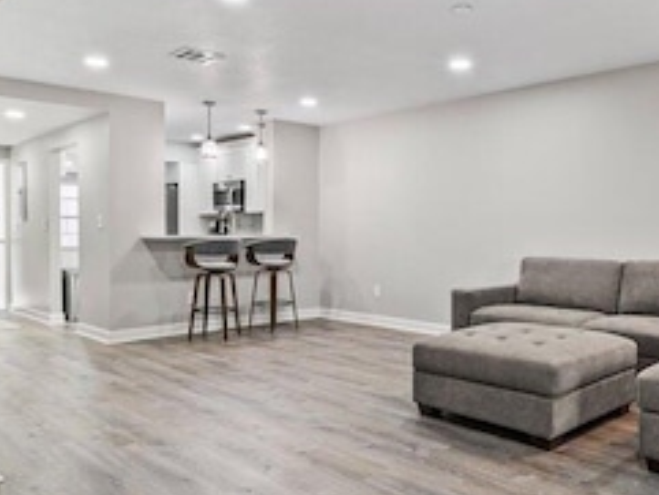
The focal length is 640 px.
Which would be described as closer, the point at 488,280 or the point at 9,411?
the point at 9,411

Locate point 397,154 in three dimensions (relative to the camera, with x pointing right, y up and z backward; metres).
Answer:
(0.86, 1.06, -7.16)

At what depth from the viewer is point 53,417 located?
13.6 feet

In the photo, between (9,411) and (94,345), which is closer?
(9,411)

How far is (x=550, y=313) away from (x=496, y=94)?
2454 millimetres

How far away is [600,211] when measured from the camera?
5.23m

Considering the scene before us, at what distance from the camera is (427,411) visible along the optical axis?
381 centimetres

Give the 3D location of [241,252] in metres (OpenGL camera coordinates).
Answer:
(-0.88, -0.06, -7.39)

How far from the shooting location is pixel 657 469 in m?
2.78

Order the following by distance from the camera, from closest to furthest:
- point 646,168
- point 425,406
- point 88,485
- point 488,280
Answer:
point 88,485
point 425,406
point 646,168
point 488,280

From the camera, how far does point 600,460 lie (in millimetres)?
2958

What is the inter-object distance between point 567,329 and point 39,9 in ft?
12.5

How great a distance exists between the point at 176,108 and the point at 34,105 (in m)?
1.43

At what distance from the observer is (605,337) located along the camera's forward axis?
362 centimetres

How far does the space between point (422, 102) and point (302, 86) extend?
4.60 ft

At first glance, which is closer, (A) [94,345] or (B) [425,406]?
(B) [425,406]

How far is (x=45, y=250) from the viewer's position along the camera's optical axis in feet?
28.0

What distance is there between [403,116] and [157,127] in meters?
2.63

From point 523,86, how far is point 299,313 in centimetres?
396

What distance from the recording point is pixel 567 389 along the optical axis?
3.14 meters

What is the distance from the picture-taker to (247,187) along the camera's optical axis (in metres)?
9.82

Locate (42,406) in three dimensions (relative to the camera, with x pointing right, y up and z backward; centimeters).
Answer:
(-177, -102, -440)

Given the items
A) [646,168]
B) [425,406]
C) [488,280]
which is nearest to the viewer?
[425,406]
